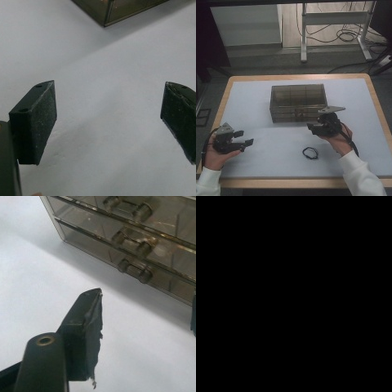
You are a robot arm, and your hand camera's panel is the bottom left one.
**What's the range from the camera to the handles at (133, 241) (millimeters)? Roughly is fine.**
164

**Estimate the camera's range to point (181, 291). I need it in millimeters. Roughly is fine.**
171

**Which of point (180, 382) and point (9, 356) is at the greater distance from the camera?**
point (9, 356)

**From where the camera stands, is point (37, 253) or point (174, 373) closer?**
point (174, 373)

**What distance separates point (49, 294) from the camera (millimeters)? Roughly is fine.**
227

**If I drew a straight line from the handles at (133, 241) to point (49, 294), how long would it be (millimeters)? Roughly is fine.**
111

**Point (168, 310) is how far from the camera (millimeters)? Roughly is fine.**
182

